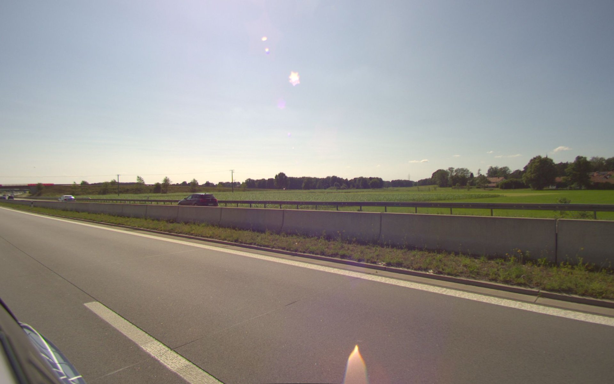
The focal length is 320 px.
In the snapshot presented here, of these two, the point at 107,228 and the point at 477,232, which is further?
the point at 107,228

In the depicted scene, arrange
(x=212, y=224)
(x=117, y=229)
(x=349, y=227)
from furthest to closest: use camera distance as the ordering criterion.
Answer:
1. (x=117, y=229)
2. (x=212, y=224)
3. (x=349, y=227)

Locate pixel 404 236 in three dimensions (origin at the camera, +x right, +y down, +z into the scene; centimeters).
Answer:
(244, 105, 760)

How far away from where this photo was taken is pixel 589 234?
548 cm

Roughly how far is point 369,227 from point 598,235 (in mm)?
4343

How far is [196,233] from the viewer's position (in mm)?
11609

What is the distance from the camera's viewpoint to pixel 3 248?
9310 millimetres

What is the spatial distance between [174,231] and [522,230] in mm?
11392

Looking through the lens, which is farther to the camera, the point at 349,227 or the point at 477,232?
the point at 349,227

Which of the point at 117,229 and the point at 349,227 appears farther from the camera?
the point at 117,229

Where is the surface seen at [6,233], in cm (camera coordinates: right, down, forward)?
(-1240, 172, 1339)

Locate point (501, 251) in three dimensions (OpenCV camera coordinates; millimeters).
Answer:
(3856, 1134, 6185)

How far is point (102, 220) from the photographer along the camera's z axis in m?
18.6

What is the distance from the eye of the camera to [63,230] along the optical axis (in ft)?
46.5

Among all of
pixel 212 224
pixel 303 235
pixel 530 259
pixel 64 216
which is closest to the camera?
pixel 530 259

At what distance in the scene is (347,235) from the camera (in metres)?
8.55

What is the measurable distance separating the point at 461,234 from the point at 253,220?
6.83m

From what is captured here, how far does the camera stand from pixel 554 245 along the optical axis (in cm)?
578

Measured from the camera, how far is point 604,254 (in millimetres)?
5266

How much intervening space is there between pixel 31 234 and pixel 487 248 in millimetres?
15968

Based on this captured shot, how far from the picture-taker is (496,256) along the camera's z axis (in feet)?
20.3

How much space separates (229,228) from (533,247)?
9032 mm

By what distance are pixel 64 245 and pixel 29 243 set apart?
162 centimetres
